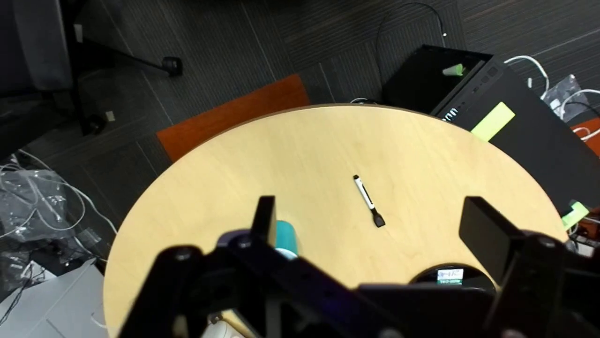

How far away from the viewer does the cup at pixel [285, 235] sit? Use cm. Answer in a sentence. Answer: The range from the camera to the cup at pixel [285, 235] is 66.0 centimetres.
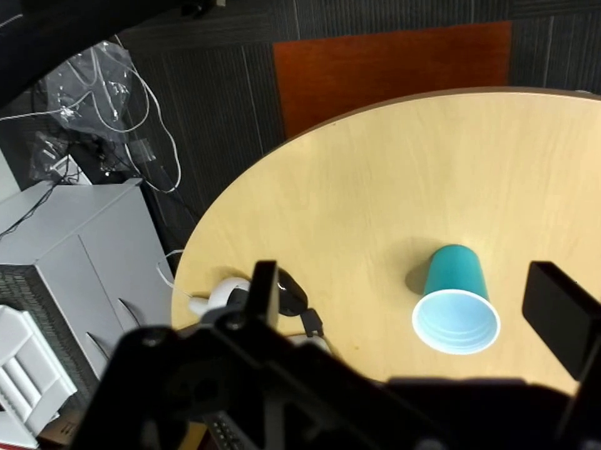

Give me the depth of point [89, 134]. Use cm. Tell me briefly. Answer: In camera coordinates, point [89, 134] has a depth of 162.2 centimetres.
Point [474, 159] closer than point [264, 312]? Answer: no
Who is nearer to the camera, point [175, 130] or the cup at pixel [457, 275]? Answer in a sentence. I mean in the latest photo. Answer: Out of point [175, 130] and the cup at pixel [457, 275], closest to the camera is the cup at pixel [457, 275].
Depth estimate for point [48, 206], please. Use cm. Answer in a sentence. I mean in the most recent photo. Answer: Judging by eye, point [48, 206] is 155.5 centimetres from the camera.
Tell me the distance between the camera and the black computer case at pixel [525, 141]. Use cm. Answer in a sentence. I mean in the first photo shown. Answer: The camera is separated from the black computer case at pixel [525, 141] by 86.9 centimetres.
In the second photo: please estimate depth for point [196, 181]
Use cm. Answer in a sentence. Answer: Relative to the camera, point [196, 181] sits at a depth of 169.4 centimetres.
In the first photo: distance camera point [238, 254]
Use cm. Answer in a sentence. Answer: From where the picture was taken, point [238, 254] is about 10.9 centimetres away.
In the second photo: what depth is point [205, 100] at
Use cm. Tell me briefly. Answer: Point [205, 100] has a depth from the camera of 153.7 centimetres.
